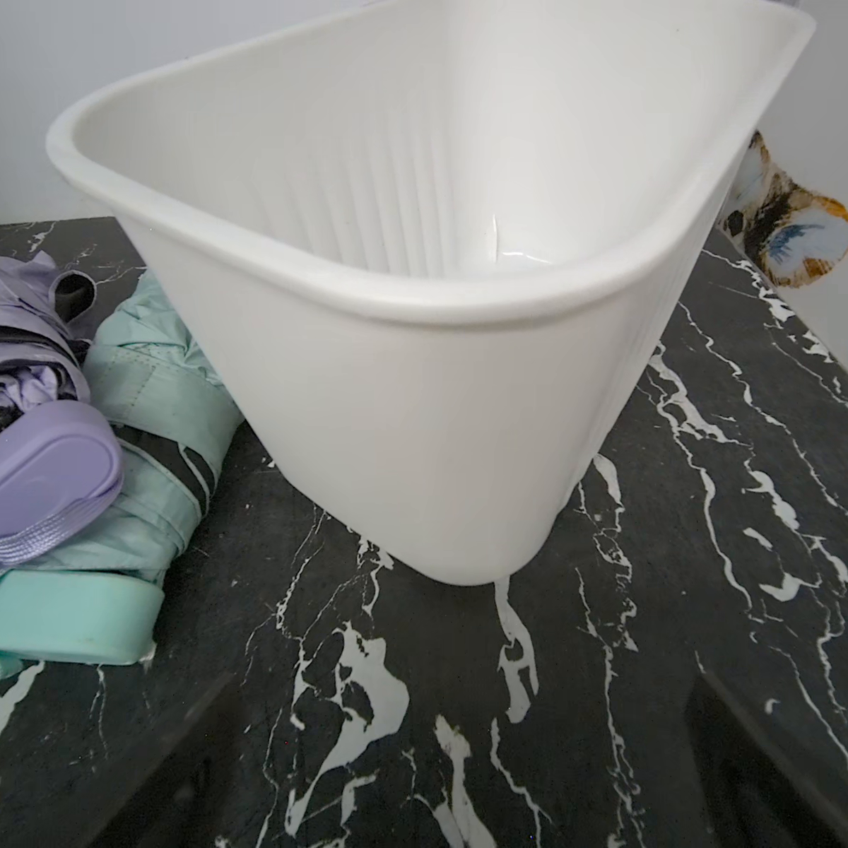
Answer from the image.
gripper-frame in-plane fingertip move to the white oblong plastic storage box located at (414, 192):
left 1 inch / up 3 inches
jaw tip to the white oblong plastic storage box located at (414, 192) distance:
9 inches
